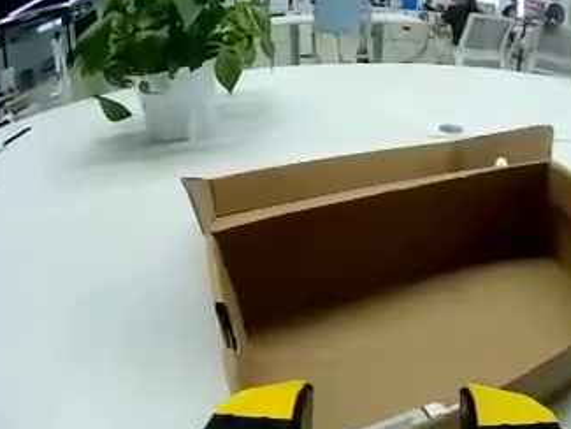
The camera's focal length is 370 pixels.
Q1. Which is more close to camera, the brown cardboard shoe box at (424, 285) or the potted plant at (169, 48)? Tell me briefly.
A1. Should be the brown cardboard shoe box.

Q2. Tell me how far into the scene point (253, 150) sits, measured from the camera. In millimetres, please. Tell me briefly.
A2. Around 557 mm.

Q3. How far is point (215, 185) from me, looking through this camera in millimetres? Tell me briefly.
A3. Its depth is about 381 mm.

